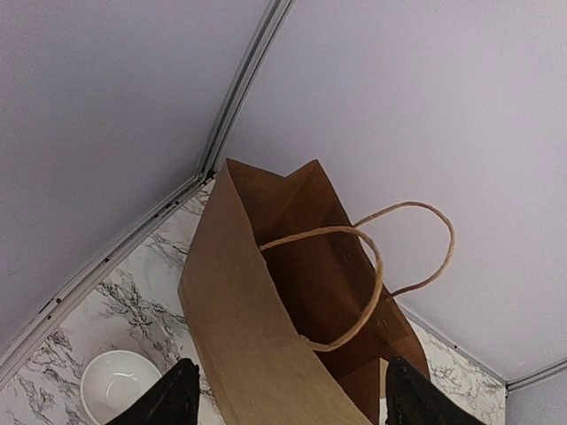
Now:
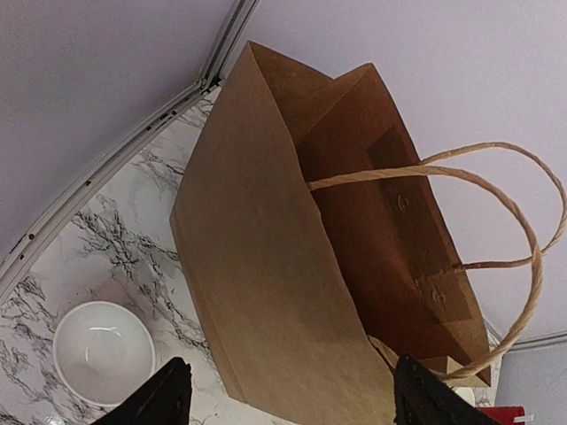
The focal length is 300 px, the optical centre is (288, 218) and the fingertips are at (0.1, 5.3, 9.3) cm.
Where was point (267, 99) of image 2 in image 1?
[238, 196]
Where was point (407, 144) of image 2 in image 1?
[343, 214]
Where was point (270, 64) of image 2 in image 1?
[242, 172]
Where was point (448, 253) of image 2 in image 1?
[379, 286]
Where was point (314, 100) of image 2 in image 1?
[275, 192]
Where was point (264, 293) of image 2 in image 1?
[244, 326]
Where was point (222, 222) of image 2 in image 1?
[218, 282]
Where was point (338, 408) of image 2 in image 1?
[303, 406]
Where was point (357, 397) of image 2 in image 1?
[310, 389]
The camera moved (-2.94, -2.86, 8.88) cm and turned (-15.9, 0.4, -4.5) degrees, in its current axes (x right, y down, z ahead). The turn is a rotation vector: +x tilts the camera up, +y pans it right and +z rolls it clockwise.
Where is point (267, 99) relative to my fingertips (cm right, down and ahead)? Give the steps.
Same point in image 1: (238, 196)
Lens distortion: small
Without the rotation = (238, 196) rotated by (15.9, -0.4, 4.5) degrees = (238, 104)
Disparity in x = 238 - 267 = -29 px
Pixels from centre = 238 - 288 = -50 px
Depth = (focal length · move right - pixels from centre · move ahead) / disparity = (300 · (-2.94) - (-50) · 8.88) / (-29) = (-882 - (-444)) / (-29) = -438 / (-29) = 15.1 cm
Right of the camera ≈ -1.1 cm
Down from the camera ≈ -6.3 cm
From the fingertips = (right, down, depth) - fingertips = (-1.1, -6.3, 15.1) - (0.1, 5.3, 9.3) = (-1.2, -11.6, 5.8) cm
Would the fingertips close on that exact spot? no
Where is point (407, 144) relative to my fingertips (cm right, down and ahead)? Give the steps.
Same point in image 1: (343, 214)
Lens distortion: too large to triangulate
Estimated depth ≈ 19.6 cm
Right of the camera ≈ 8.4 cm
Down from the camera ≈ -5.2 cm
From the fingertips = (right, down, depth) - fingertips = (8.4, -5.2, 19.6) - (0.1, 5.3, 9.3) = (8.3, -10.5, 10.3) cm
Would the fingertips close on that exact spot? no
